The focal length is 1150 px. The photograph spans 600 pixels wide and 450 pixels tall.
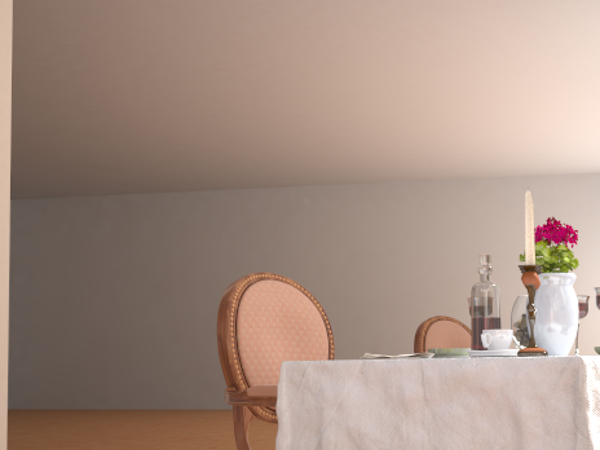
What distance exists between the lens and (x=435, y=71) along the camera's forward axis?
42.4ft

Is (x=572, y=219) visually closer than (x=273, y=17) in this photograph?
No

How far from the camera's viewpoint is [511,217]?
19.7 meters

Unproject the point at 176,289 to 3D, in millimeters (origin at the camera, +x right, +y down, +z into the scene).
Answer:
(-2270, 1183, 21095)

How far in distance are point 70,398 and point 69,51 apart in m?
10.8

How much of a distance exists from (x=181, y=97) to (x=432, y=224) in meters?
7.20

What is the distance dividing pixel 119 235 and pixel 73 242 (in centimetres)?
95

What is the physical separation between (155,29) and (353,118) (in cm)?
449

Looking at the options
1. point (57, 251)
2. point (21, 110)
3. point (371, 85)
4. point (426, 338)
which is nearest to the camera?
point (426, 338)

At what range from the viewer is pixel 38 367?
70.9 feet

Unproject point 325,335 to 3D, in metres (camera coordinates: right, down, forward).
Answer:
(0.07, 0.31, 3.19)

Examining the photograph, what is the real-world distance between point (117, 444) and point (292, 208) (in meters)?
10.5

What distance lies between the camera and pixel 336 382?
2.34 metres

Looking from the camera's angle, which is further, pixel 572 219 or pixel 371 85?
pixel 572 219

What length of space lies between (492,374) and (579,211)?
17951 mm

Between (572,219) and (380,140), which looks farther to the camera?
(572,219)

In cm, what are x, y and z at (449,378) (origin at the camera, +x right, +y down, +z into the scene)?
(28, 28, 210)

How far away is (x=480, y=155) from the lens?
704 inches

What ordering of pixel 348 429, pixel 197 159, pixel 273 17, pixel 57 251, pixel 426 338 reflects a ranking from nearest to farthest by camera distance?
1. pixel 348 429
2. pixel 426 338
3. pixel 273 17
4. pixel 197 159
5. pixel 57 251

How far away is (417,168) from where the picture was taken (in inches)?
748

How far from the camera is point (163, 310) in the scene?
21104 mm

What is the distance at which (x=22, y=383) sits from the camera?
21641 mm

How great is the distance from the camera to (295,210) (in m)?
20.7
